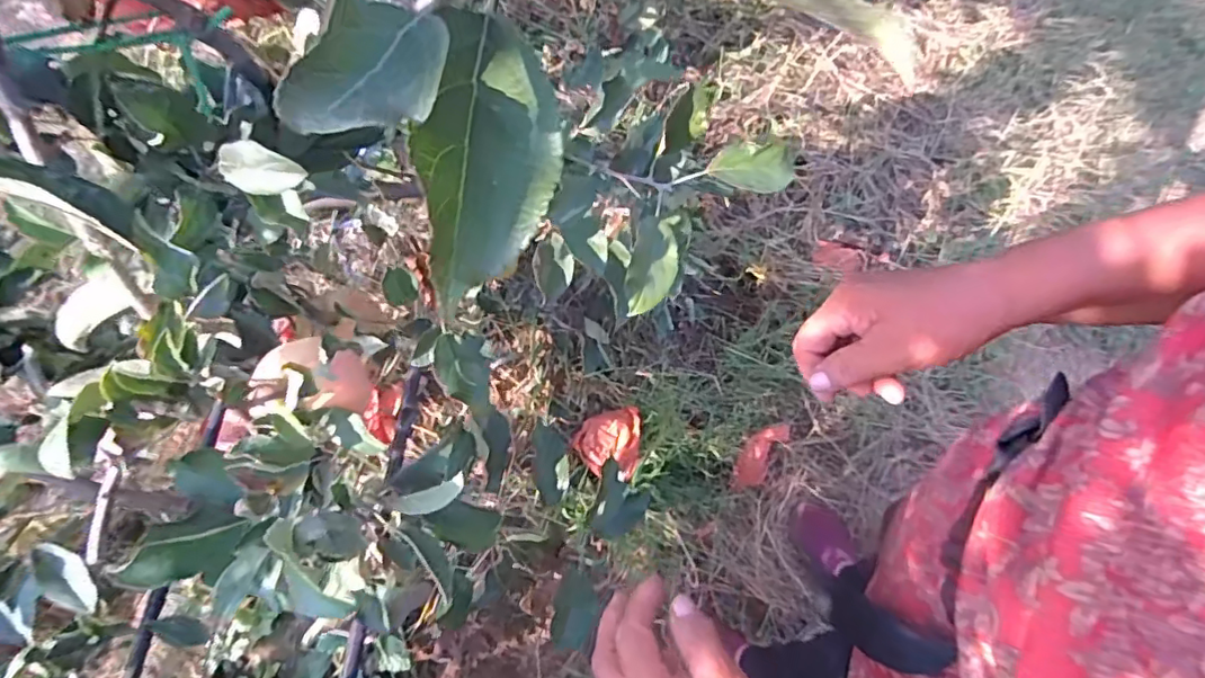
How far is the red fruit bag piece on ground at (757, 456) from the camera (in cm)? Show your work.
Endpoints: (779, 423), (740, 489)
Real size ≈ 14.4 cm
Size in pixels = √((779 - 740)² + (489 - 423)²) = 77 px
Focal length ≈ 630 px
Distance = focal length × real size / size in pixels = 630 × 14.4 / 77 = 117.8 cm
